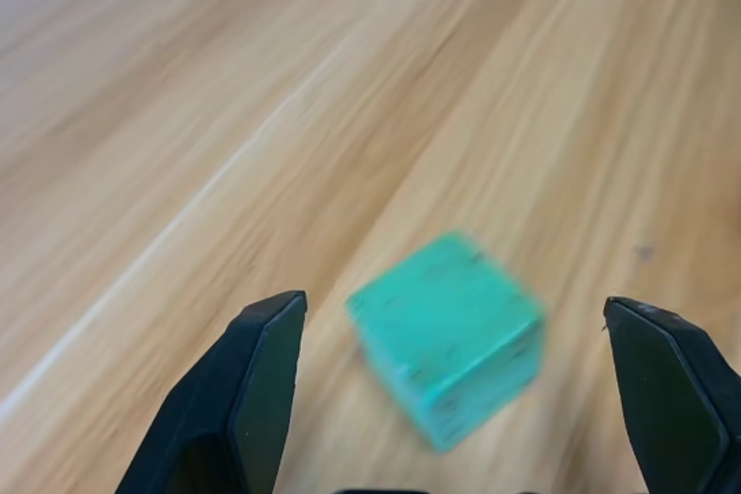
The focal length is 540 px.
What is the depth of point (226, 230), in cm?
22.8
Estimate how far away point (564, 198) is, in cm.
21.1
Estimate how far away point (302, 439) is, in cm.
16.4
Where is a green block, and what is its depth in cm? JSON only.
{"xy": [450, 328], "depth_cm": 13.3}
